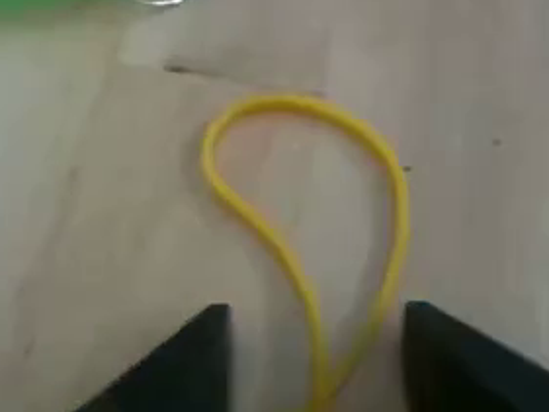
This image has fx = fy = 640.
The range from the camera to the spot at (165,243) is 0.108 meters.
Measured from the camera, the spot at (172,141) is 0.116 meters away.
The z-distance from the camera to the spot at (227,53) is 0.123 meters.
